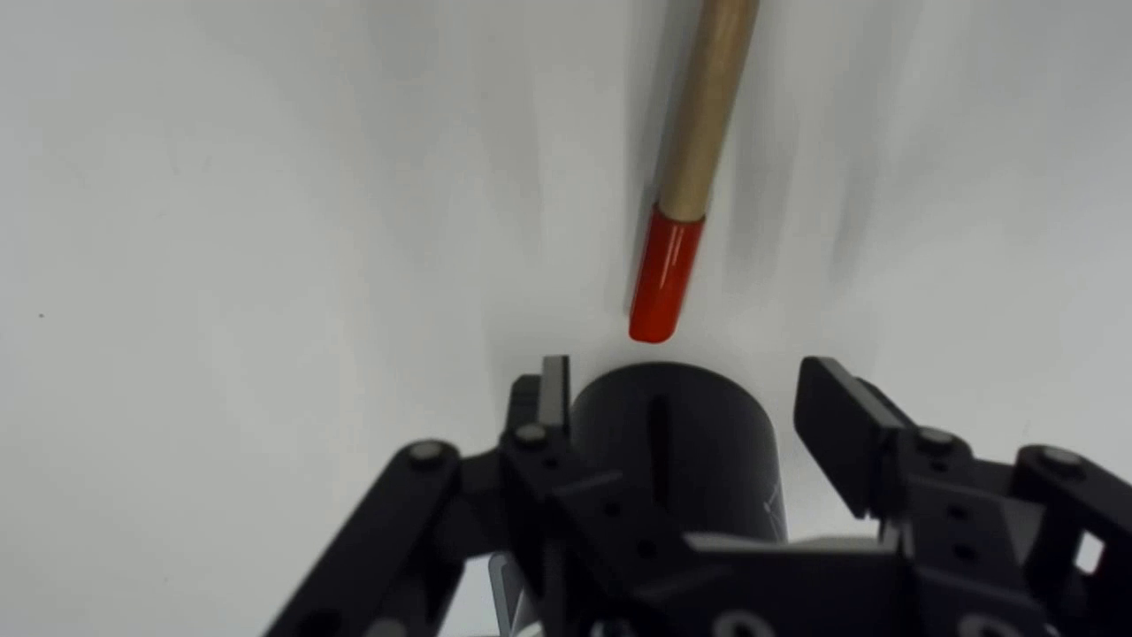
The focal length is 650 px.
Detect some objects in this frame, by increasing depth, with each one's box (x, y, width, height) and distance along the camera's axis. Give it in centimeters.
wooden stick with red tip: [630, 0, 128, 342], 16.4 cm
black cylinder: [570, 363, 216, 178], 20.9 cm

